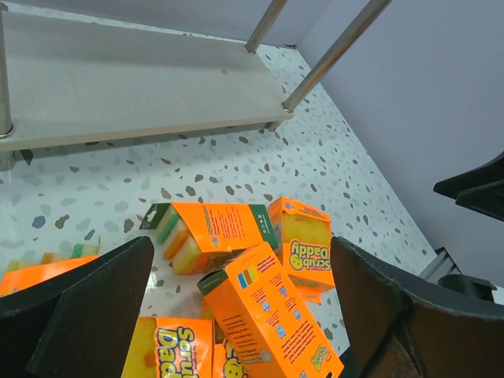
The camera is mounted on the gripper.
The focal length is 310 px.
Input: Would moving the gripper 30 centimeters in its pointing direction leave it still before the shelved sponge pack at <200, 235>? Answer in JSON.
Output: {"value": false}
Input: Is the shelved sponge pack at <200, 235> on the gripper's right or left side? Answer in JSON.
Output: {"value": "left"}
